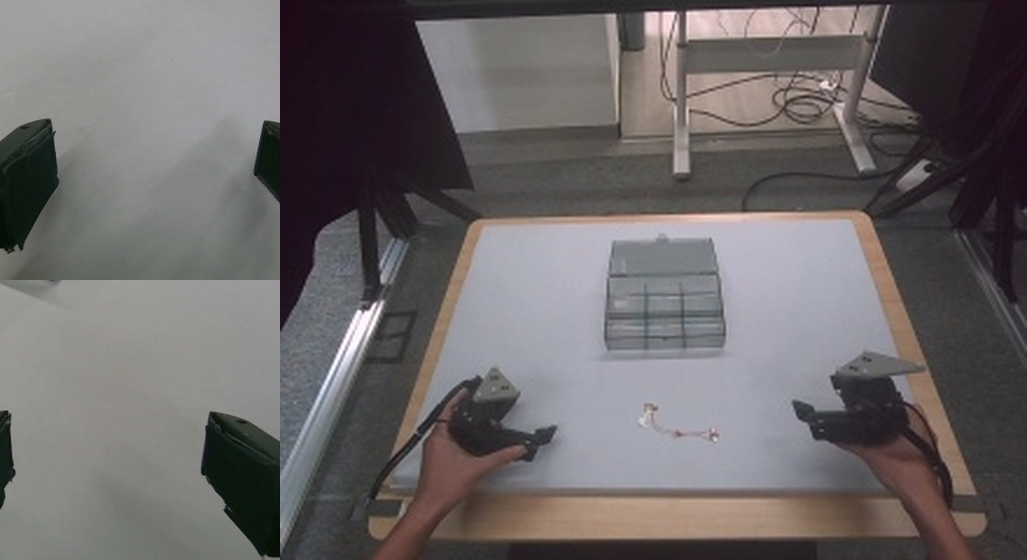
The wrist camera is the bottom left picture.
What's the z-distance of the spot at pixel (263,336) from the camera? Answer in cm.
approx. 21.6 cm

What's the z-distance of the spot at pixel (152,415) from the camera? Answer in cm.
approx. 17.7 cm

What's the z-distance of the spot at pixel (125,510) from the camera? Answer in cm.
approx. 15.0 cm

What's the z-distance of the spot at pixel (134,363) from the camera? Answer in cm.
approx. 19.2 cm

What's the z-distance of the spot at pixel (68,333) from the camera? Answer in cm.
approx. 19.7 cm

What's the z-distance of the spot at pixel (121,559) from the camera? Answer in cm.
approx. 14.0 cm

